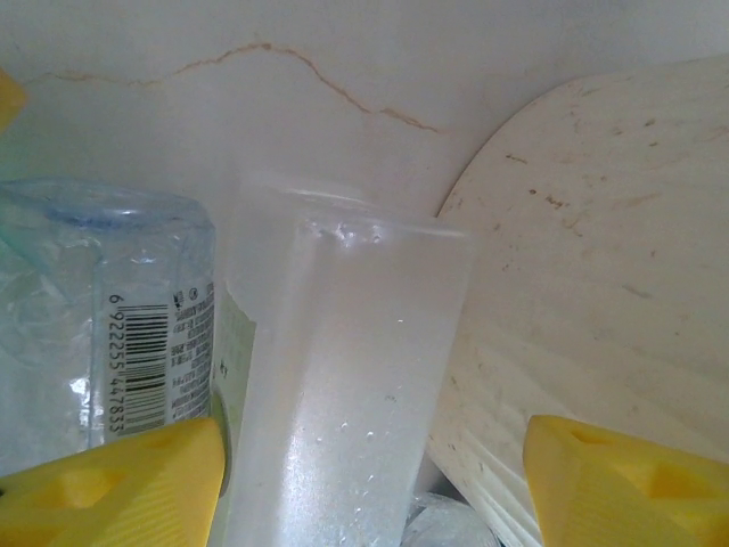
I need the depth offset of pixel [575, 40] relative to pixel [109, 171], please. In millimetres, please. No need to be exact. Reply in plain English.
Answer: By about 68 millimetres.
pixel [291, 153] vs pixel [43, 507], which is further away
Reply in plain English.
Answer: The more distant is pixel [291, 153].
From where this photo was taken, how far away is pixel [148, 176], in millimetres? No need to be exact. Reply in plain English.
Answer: About 121 millimetres.
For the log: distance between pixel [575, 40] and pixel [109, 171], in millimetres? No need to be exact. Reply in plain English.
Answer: It's about 183 millimetres.
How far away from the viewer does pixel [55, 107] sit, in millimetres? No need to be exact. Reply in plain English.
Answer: About 106 millimetres from the camera.
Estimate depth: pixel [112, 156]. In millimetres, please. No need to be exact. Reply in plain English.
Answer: Estimated at 115 millimetres.
